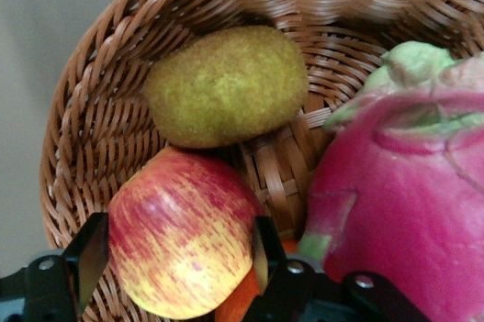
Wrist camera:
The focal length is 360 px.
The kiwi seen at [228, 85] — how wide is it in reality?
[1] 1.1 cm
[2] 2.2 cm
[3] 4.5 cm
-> 3
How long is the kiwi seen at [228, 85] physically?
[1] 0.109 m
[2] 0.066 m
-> 2
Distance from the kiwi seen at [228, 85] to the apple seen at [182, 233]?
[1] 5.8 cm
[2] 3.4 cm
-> 1
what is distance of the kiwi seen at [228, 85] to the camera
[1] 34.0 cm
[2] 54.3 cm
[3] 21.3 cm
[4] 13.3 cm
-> 4
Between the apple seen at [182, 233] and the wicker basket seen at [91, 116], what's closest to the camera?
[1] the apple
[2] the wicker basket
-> 1
